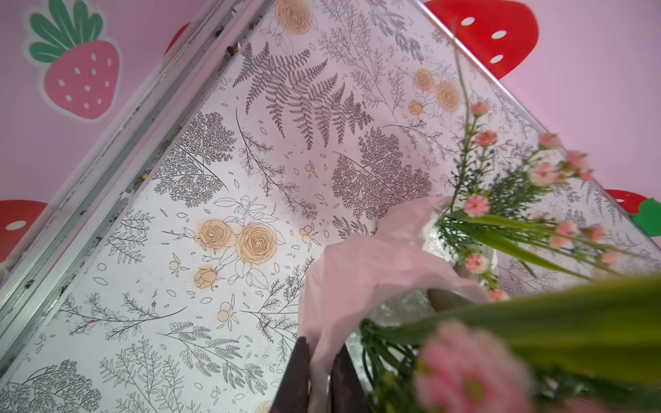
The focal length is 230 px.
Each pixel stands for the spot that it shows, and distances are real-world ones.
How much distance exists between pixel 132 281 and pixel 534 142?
0.531 metres

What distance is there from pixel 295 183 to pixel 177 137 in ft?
0.390

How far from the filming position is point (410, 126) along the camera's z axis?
29.0cm

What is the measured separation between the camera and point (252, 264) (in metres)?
0.230

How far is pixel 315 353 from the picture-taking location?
0.080 meters

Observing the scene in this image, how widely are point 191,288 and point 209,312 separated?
27mm

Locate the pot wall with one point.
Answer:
(357, 272)

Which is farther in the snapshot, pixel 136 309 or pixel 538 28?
pixel 538 28

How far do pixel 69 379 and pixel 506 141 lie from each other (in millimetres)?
543

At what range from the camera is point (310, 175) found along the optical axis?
0.252 metres

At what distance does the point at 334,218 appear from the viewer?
0.256 metres

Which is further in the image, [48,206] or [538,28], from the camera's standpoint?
[538,28]

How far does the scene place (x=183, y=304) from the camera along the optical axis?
21.3cm

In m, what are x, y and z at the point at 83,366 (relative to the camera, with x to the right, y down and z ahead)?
(-0.199, 0.118, 0.191)

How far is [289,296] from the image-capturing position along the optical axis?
0.782 ft

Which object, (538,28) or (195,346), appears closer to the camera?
(195,346)

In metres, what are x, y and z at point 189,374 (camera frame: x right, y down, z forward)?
(-0.122, 0.137, 0.211)

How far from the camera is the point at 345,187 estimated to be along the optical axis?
10.31 inches
